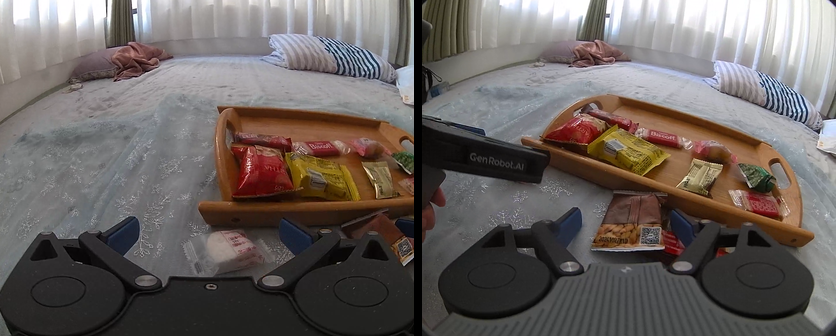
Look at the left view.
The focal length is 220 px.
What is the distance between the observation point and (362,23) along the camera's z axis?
1073mm

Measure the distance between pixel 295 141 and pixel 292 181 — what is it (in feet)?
0.400

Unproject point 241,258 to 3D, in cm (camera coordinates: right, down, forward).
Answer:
(2.4, 6.5, 14.4)

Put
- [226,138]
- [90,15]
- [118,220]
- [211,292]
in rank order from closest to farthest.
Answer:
[211,292], [118,220], [226,138], [90,15]

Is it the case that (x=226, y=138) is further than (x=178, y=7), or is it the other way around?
(x=178, y=7)

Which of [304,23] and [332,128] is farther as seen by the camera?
[304,23]

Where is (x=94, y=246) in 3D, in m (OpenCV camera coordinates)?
(-0.047, 0.033, 0.078)

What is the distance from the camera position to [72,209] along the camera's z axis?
0.649 feet

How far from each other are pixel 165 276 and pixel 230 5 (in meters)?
1.662

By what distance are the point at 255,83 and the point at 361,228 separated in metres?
0.572

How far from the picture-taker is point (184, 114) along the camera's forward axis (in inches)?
15.32

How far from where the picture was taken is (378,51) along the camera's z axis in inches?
45.81

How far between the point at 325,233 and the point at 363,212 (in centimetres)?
11.7

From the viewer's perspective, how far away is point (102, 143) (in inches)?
12.49

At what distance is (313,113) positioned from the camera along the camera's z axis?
0.359 meters

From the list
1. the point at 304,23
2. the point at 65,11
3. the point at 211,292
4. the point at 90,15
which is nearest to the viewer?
the point at 211,292

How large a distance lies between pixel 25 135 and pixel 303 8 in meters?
1.743

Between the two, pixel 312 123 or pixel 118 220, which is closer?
pixel 118 220

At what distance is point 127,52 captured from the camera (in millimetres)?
1030

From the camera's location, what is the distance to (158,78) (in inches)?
29.83

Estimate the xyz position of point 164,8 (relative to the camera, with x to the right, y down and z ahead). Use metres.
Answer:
(-0.327, -1.189, 1.267)

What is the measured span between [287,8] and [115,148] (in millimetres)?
1583

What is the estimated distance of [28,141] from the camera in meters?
0.354
